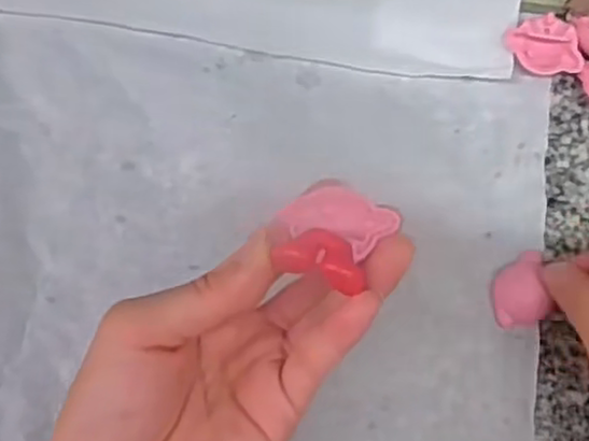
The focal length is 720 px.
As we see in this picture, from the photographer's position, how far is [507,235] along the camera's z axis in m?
0.34

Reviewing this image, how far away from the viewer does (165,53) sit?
0.36 metres

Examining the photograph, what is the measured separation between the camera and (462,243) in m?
0.34

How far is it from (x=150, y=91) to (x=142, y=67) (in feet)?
0.04

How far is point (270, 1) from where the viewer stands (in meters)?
0.36

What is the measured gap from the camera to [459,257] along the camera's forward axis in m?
0.34

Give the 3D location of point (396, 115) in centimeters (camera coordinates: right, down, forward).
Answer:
(5.2, -5.2, 35.7)

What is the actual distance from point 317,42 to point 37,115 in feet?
0.46

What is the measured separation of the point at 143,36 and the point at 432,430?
0.779 ft

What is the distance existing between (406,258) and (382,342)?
116 millimetres

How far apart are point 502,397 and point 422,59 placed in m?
0.17

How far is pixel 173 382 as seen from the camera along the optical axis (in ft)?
0.76

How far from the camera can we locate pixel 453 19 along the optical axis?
13.95 inches

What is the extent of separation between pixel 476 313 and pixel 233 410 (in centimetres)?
14.4

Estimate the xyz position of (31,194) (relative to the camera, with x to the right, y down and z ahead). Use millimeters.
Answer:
(-123, -12, 349)

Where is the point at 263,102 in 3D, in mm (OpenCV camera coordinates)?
(-14, -58, 360)

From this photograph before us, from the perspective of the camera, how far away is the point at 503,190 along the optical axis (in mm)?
349

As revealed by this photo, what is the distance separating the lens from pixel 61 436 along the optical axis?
228mm
